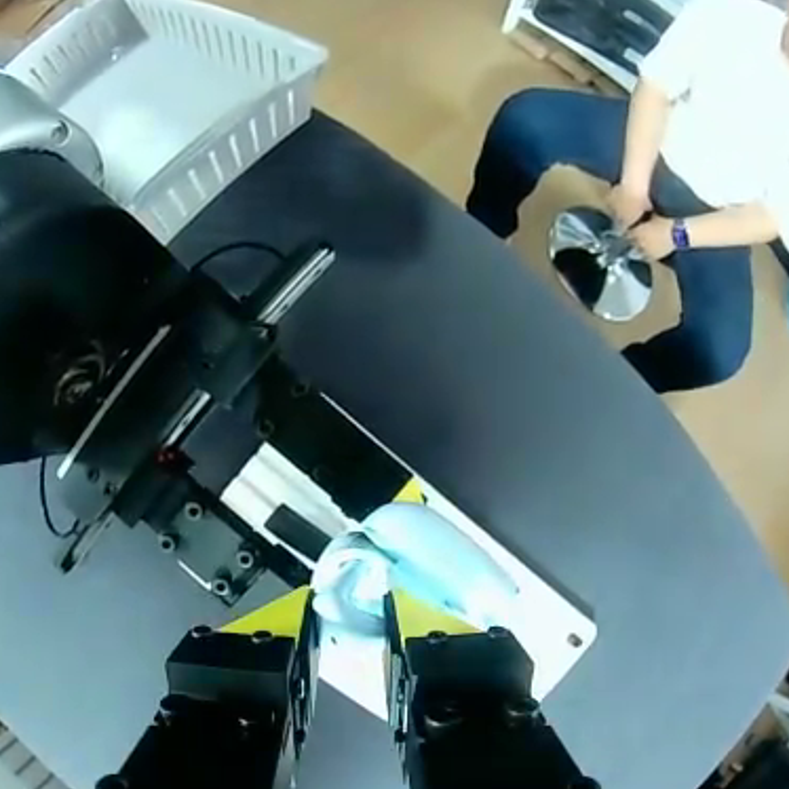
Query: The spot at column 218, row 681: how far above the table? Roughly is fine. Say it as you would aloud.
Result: Twenty-four centimetres.
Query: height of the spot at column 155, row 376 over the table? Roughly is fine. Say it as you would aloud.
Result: Twenty centimetres.
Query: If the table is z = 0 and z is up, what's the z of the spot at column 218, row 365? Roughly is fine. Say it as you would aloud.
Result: Twenty centimetres.
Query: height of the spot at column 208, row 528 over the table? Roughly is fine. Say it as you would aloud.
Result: Nineteen centimetres.
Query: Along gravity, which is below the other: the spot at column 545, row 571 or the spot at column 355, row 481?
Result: The spot at column 545, row 571.
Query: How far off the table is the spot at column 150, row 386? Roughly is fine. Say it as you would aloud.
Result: Twenty centimetres.
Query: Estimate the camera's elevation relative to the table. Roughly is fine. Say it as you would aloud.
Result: Thirty-one centimetres.
